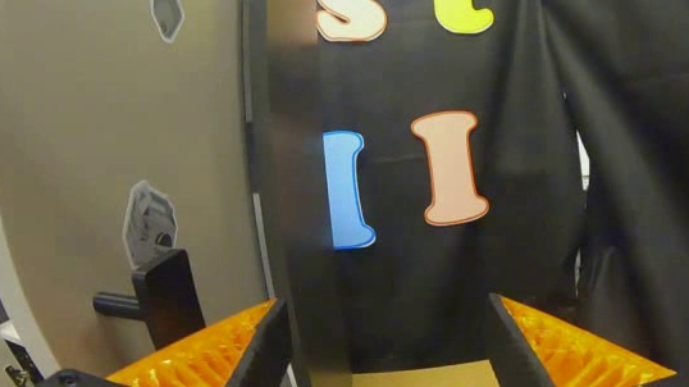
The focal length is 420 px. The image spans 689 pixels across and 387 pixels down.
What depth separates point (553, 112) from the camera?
90.4 cm

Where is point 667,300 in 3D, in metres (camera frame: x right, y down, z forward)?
(0.619, 0.275, 0.599)

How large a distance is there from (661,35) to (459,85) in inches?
19.93

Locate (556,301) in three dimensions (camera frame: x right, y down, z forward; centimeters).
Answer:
(53.0, 33.7, 92.4)

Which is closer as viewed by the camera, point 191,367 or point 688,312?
point 191,367

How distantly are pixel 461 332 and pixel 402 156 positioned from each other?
531 millimetres

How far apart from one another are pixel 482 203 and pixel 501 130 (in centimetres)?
21.2

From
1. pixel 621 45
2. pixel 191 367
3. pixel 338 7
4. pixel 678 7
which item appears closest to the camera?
pixel 191 367

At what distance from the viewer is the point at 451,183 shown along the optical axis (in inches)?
36.92

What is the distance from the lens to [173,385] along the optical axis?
9.5 centimetres

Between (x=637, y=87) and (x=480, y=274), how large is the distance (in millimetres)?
617

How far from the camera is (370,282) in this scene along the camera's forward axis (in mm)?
920

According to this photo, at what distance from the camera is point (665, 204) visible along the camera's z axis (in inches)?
24.20

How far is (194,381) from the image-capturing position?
0.324ft

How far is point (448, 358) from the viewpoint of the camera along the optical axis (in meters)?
0.97

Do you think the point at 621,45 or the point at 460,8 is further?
the point at 460,8

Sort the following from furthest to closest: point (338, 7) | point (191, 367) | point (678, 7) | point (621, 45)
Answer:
point (338, 7) > point (621, 45) > point (678, 7) > point (191, 367)

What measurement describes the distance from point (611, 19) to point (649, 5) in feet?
0.41

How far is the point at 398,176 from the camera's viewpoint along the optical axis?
0.92 metres

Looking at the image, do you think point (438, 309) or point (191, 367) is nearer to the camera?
point (191, 367)

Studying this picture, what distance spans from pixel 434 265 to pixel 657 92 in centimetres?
65.4

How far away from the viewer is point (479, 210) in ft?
3.10

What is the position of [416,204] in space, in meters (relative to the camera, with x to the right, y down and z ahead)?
(0.165, 0.030, 0.928)
